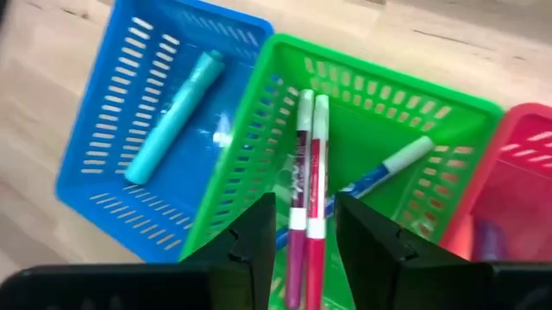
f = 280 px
1. Which way must you shift to be aligned with the green basket at 448,168: left or right? Answer in JSON.
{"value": "right"}
2. Along the approach vector, what's the offset from the TCP to the green basket at 448,168 in centimeters? Answer in JSON.
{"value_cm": 2.9}
3. Work out how far left or right the blue basket at 103,129 is from the claw. [centimeters] Answer in JSON. Use signs: + is right.
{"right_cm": -13.8}
4. how far do the fingers have to go forward to get to the blue basket at 103,129
[centimeters] Answer in JSON.
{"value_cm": 9.7}
5. vertical offset, wrist-cam image, gripper line to the blue basket at 103,129
[centimeters] Answer in JSON. Count down as positive.
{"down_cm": -0.4}
